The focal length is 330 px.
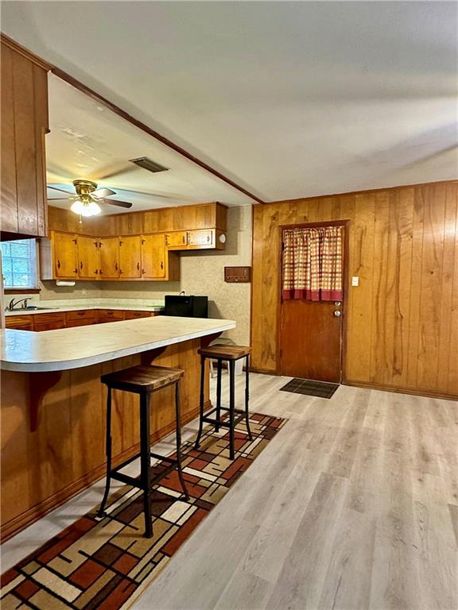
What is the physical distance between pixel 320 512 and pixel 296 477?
349mm

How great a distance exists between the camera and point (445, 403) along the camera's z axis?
3744 mm

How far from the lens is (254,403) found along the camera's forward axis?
3652mm

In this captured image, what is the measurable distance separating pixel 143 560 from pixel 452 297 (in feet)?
13.1

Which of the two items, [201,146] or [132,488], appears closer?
[132,488]

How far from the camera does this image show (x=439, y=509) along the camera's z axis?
1948 millimetres

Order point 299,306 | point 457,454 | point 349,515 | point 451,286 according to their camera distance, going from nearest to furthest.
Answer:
point 349,515 < point 457,454 < point 451,286 < point 299,306

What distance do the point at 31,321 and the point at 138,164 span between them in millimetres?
2948

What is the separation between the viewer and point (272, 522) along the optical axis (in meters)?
1.84

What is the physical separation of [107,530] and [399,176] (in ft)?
13.5

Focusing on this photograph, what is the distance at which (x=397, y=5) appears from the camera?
1.42 meters

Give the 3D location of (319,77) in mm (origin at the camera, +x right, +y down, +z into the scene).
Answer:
(526, -1329, 1897)

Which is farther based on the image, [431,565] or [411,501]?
[411,501]

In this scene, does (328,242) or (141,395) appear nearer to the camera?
(141,395)

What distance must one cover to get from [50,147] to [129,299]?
3.63m

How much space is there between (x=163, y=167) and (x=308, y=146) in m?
1.49

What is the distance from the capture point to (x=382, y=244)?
4094mm

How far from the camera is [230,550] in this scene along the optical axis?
1642 mm

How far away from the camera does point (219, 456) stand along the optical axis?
8.29 feet

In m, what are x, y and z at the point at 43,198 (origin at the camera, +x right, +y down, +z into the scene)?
(-1.06, -0.61, 1.86)

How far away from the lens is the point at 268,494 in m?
2.08

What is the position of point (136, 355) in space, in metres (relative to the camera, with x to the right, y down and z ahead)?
(-0.71, 0.39, 2.49)

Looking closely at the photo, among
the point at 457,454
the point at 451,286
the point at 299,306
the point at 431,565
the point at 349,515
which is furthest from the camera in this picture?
the point at 299,306
